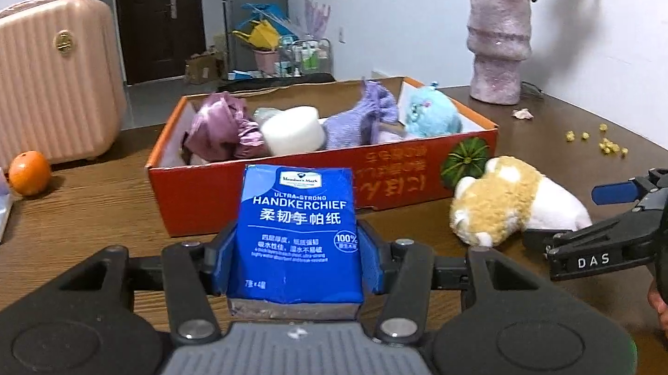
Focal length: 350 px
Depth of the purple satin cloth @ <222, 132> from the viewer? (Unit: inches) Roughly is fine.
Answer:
It's roughly 13 inches from the lens.
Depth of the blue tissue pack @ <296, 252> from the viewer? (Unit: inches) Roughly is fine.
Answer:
It's roughly 5 inches from the lens.
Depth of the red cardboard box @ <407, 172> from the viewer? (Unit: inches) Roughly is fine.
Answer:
It's roughly 12 inches from the lens.
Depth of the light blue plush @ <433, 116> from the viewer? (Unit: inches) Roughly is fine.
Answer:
It's roughly 14 inches from the lens.
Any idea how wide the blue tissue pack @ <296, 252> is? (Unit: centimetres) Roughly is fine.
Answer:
About 5 centimetres, judging by the image.
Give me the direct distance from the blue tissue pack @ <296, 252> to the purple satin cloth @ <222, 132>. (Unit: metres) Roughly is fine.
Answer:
Close to 0.21 metres.
